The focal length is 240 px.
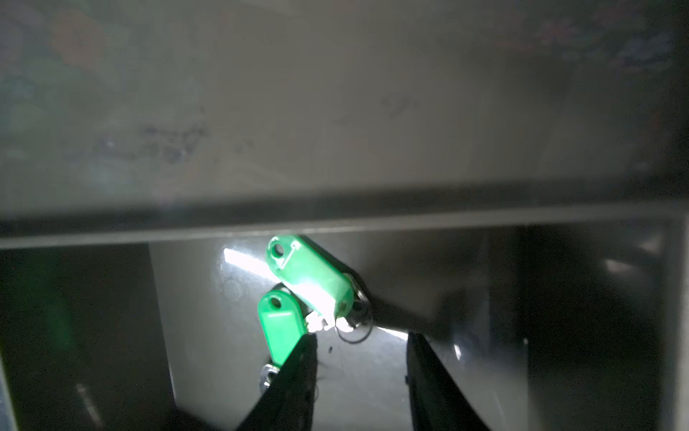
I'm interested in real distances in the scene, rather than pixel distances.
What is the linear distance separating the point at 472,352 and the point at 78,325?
0.167 meters

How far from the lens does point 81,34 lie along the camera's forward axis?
0.057m

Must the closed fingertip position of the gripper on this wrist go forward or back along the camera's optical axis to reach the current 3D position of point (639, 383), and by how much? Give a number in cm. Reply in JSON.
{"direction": "back", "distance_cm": 4.0}

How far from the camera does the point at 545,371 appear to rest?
0.090 metres

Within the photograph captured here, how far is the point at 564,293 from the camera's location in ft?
0.251

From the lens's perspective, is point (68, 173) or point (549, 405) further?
point (549, 405)

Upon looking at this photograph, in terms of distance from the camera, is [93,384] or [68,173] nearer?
[68,173]

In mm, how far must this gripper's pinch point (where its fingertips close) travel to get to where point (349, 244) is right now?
39

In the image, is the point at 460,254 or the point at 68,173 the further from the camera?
the point at 460,254

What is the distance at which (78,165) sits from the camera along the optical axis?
6.0 centimetres

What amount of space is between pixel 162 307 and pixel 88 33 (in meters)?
0.122

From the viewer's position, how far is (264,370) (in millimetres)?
122

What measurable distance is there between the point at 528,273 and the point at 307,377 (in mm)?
90

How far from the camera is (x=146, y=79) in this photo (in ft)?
0.178

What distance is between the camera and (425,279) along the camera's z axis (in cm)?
10.7

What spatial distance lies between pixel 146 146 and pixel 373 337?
4.20 inches

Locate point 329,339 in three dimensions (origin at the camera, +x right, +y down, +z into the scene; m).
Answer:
(-0.012, 0.058, 0.117)

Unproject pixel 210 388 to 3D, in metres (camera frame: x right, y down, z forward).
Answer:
(-0.080, 0.092, 0.132)

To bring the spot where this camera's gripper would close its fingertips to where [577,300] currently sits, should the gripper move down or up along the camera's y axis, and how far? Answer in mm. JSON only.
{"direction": "up", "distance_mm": 25}

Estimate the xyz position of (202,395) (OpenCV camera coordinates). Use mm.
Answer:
(-85, 96, 134)

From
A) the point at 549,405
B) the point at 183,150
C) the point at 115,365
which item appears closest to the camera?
the point at 183,150

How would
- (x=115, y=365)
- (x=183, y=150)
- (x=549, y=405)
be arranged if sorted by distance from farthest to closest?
(x=115, y=365) → (x=549, y=405) → (x=183, y=150)

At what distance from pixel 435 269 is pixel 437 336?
0.029 metres

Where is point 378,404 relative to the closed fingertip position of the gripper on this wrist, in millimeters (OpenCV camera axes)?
(11, 37, 21)

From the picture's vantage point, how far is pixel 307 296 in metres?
0.108

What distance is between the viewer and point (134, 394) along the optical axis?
0.388 feet

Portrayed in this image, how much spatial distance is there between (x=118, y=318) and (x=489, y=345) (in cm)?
17.0
